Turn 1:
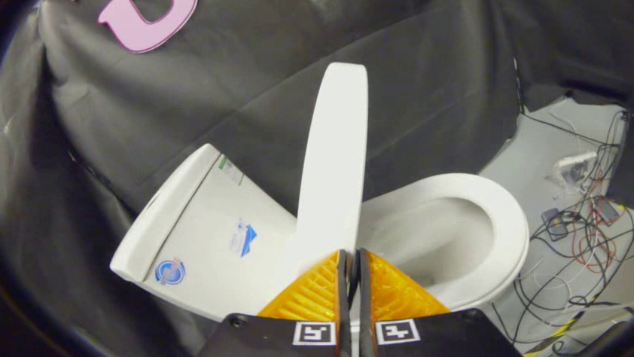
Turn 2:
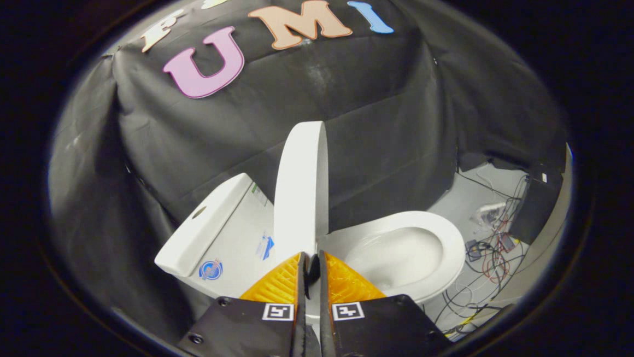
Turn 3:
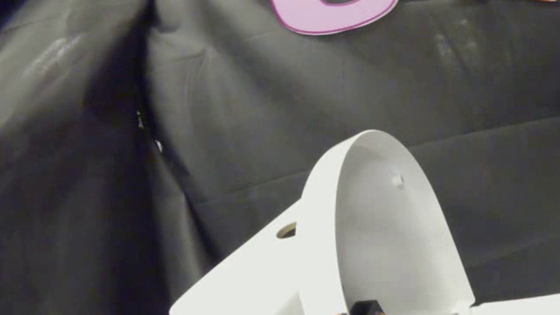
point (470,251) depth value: 0.534 metres
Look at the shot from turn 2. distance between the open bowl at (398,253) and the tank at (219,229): 0.496 metres
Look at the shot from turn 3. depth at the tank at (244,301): 0.192 metres
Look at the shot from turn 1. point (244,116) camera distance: 0.620 metres
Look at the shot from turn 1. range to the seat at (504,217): 0.297 metres
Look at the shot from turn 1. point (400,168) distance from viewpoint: 0.781 metres
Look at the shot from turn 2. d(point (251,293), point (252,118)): 0.612 metres
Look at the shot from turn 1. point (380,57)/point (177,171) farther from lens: point (380,57)
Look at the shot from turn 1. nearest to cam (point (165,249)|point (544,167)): point (165,249)
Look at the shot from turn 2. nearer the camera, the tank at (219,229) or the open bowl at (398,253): the tank
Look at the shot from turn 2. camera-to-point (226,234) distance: 0.298 metres
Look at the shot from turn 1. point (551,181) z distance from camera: 0.569 metres
